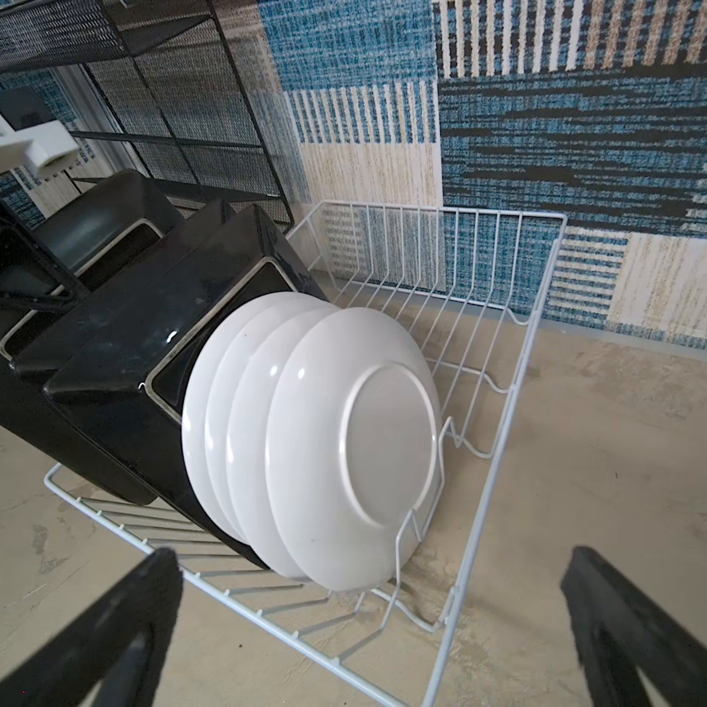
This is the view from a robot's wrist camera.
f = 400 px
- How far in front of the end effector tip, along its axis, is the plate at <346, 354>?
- 15.5 centimeters.
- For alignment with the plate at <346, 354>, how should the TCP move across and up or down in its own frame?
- Left: 1.4 centimeters / down: 2.5 centimeters.
